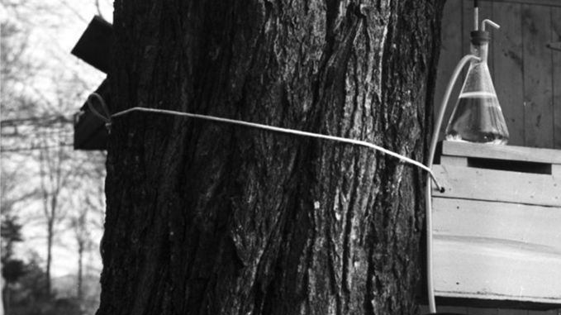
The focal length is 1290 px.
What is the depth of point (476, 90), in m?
3.988
